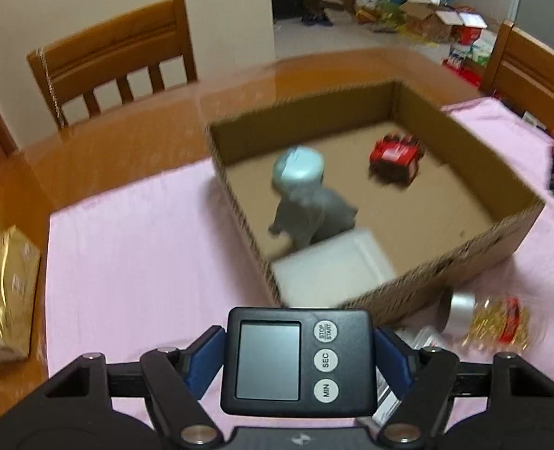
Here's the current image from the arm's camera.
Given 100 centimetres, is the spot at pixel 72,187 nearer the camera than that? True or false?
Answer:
true
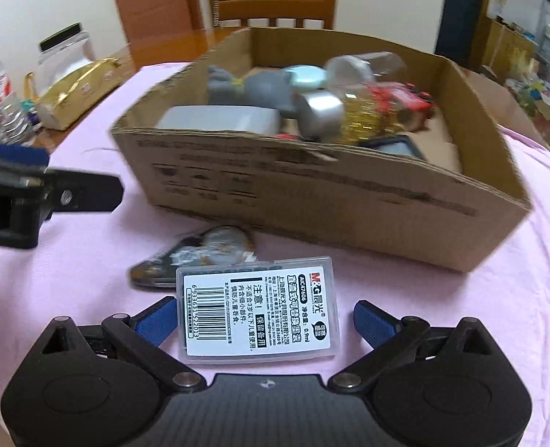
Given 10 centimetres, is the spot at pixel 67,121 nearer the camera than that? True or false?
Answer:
false
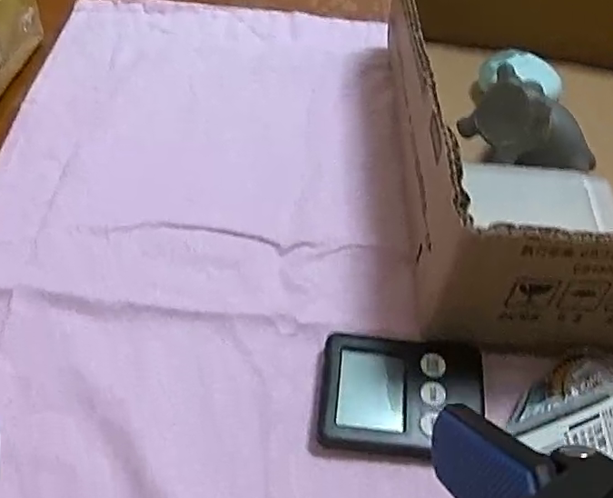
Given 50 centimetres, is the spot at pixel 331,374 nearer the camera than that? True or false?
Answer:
true
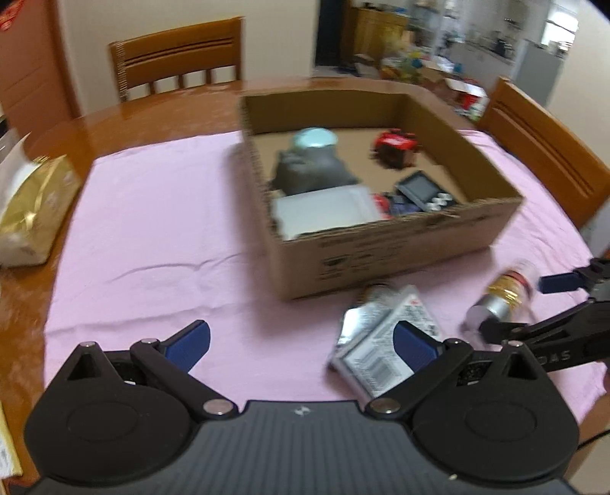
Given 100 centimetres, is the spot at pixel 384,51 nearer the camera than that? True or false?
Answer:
false
